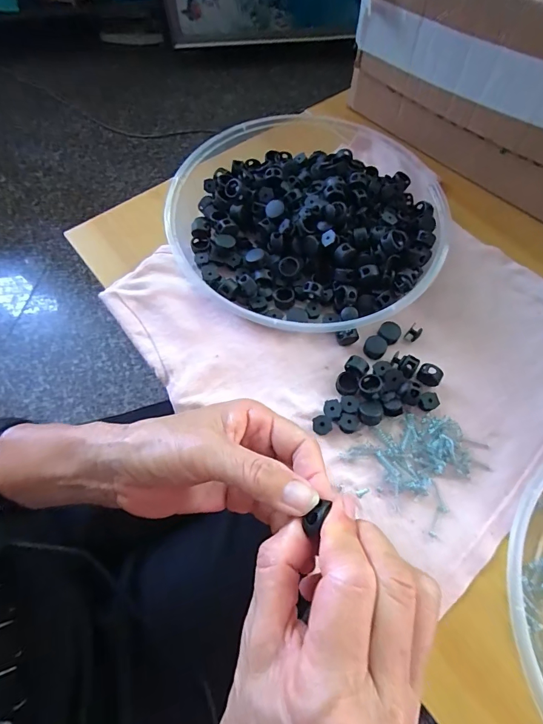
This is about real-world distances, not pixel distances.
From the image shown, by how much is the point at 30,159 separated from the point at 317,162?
3.735ft

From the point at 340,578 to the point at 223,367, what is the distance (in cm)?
17.8

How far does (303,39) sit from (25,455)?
4.935 ft

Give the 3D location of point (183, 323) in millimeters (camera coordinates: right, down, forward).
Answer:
(-70, -32, 312)

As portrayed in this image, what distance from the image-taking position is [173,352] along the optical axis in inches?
11.79

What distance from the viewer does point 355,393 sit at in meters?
0.280

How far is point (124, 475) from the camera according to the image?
214 millimetres

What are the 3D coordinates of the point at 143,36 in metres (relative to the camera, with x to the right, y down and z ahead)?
(-0.436, -1.122, 1.279)

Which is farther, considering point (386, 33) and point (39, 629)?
point (386, 33)

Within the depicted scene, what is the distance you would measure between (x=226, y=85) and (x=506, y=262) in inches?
53.93

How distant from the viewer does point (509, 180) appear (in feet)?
1.154

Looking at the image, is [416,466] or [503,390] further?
[503,390]

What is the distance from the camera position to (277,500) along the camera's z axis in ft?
0.606

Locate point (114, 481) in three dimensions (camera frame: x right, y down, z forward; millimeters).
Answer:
(-86, 65, 219)

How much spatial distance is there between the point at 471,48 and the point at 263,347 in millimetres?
301

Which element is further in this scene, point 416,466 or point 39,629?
point 39,629

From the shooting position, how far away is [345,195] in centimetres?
31.4

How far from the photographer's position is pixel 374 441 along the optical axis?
0.895 feet

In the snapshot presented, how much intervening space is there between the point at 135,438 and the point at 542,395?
28.9 cm

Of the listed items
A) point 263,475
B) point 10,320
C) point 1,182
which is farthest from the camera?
point 1,182

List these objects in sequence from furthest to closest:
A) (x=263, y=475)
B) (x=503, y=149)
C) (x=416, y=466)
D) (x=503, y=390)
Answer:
1. (x=503, y=149)
2. (x=503, y=390)
3. (x=416, y=466)
4. (x=263, y=475)

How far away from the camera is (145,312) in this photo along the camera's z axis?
0.314 metres

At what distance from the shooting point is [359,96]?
16.11 inches
